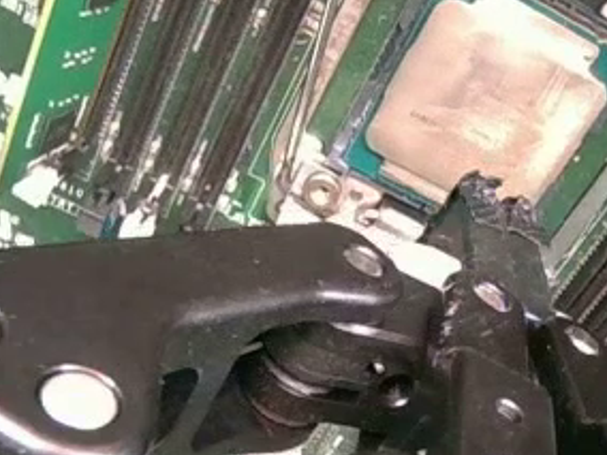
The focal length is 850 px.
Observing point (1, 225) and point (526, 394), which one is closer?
point (526, 394)

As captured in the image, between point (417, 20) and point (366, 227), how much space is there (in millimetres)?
50

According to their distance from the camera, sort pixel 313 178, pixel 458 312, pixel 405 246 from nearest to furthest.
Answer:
pixel 458 312 < pixel 405 246 < pixel 313 178

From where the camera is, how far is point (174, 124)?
202 millimetres

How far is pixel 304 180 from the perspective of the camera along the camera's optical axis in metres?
0.201

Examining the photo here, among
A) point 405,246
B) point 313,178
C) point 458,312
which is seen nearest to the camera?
point 458,312

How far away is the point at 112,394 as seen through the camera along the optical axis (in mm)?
73

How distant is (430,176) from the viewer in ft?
0.636

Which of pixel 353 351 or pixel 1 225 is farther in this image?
pixel 1 225

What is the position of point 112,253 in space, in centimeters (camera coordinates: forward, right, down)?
(9.1, -1.9, 0.3)

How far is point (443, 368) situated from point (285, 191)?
0.113 m

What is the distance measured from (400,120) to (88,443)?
13.4 cm

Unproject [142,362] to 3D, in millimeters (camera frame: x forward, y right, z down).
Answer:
(77, -14, 12)

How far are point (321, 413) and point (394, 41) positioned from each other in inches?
4.01

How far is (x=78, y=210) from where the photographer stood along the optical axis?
222mm

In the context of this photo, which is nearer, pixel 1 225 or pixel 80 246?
pixel 80 246

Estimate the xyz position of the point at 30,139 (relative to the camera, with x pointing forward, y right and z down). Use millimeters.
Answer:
(182, -54, -17)

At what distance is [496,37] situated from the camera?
0.176 metres

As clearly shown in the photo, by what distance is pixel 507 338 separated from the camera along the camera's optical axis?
112mm

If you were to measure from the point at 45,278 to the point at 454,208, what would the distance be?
3.60 inches

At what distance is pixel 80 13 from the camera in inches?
6.73

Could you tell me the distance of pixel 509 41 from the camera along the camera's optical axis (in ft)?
0.578

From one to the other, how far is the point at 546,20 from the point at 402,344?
3.65 inches
